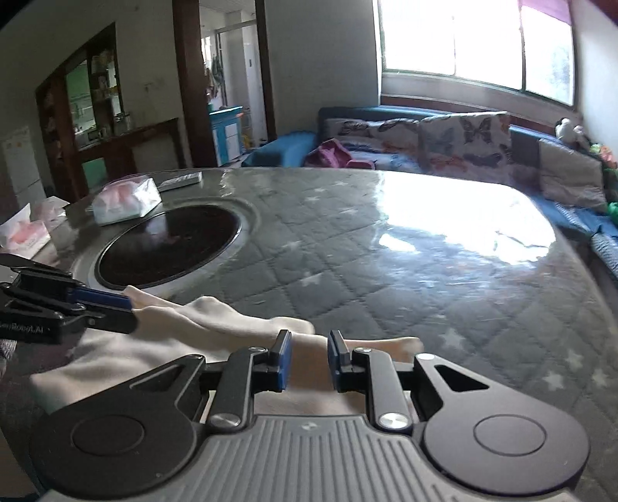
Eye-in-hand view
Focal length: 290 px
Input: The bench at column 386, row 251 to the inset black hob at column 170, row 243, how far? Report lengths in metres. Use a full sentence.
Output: Going straight from the bench at column 386, row 251 to the inset black hob at column 170, row 243 covers 0.298 metres.
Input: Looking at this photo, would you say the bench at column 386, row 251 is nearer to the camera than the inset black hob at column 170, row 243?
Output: yes
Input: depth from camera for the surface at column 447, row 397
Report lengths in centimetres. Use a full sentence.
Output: The range from the camera to the surface at column 447, row 397 is 6.1 centimetres.
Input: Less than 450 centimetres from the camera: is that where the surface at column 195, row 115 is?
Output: yes
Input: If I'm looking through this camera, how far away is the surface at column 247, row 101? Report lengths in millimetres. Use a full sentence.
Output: The camera is separated from the surface at column 247, row 101 by 3661 millimetres.
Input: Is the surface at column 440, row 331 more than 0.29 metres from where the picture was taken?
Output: no
